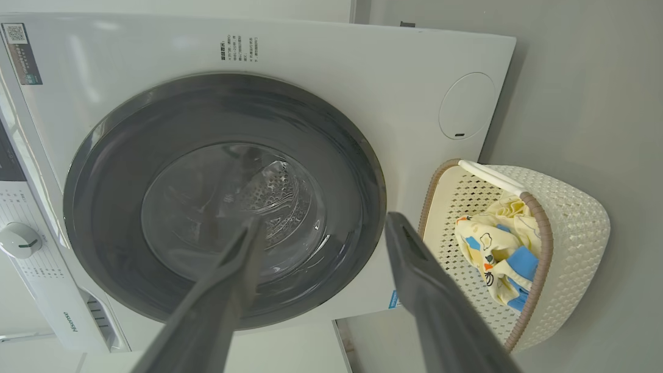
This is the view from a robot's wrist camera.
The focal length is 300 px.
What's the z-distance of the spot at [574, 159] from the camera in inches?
Approximately 16.5 inches.
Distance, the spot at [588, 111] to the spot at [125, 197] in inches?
Approximately 25.0 inches.
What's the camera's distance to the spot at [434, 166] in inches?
Approximately 20.8 inches.
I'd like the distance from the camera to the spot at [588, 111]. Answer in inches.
Approximately 15.7 inches.
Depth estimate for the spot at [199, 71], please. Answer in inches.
Approximately 14.5 inches.
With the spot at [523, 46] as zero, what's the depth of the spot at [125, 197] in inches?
Approximately -3.0 inches.
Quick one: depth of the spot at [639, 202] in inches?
Approximately 13.7 inches.
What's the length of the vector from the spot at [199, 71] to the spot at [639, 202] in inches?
Approximately 21.5 inches.
